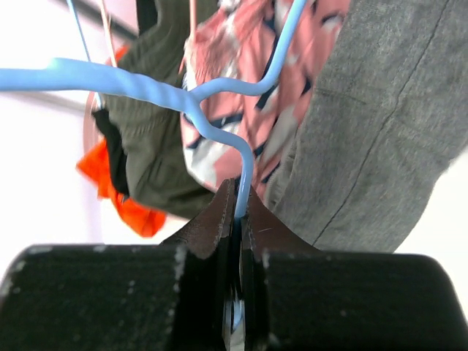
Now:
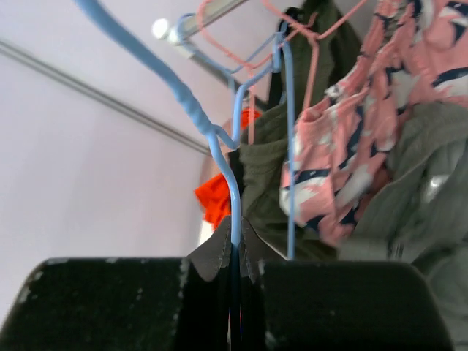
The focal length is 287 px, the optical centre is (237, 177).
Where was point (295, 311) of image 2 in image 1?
on the gripper
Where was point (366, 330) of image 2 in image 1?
on the gripper
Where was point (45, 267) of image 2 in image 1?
on the gripper
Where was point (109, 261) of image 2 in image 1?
on the gripper
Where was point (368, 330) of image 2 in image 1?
on the gripper
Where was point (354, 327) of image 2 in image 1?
on the gripper
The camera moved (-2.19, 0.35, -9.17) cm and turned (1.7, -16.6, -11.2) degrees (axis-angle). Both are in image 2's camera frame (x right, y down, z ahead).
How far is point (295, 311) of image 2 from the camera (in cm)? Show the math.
Match in image 1: it moves with the camera, so can't triangulate
Depth ≈ 3.8 cm
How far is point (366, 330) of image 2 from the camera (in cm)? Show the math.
Match in image 1: it moves with the camera, so can't triangulate
Depth ≈ 3.7 cm
